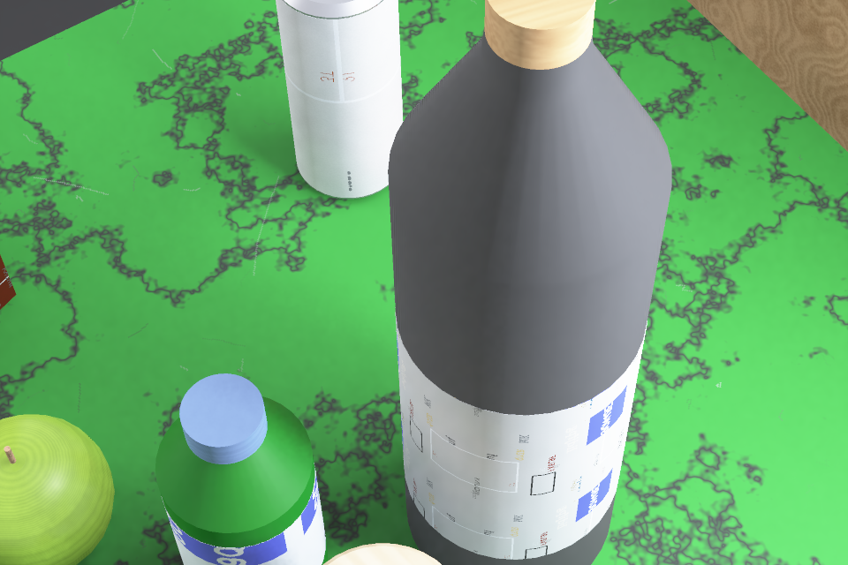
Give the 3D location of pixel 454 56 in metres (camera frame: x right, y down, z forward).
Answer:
(0.016, -0.117, 0.840)

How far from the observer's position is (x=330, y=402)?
72.5cm

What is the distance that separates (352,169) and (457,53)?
11.3 cm

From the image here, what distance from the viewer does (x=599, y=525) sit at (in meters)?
0.652

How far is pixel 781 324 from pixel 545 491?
20.3 cm

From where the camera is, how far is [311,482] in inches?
24.03

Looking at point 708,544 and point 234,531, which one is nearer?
point 234,531

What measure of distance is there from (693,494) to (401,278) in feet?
0.760

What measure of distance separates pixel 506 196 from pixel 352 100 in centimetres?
27.0

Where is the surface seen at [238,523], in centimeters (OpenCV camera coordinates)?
(-6.7, 8.8, 59.2)

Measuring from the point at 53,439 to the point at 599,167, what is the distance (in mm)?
287

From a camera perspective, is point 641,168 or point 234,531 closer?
point 641,168

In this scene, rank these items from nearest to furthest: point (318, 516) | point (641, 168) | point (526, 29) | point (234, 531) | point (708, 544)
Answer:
point (526, 29) < point (641, 168) < point (234, 531) < point (318, 516) < point (708, 544)

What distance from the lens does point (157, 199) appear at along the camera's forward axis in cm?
79.1

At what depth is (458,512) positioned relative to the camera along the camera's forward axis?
0.617 metres

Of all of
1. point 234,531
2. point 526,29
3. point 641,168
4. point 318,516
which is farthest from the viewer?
point 318,516

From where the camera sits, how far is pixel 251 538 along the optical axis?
59.9cm

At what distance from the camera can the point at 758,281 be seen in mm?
758

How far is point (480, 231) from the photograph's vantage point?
1.556ft

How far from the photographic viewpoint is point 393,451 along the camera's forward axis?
711 mm

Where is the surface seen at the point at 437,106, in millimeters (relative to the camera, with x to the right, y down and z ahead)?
(4, -52, 480)

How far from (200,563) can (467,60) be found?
253mm

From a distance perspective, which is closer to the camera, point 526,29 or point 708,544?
point 526,29
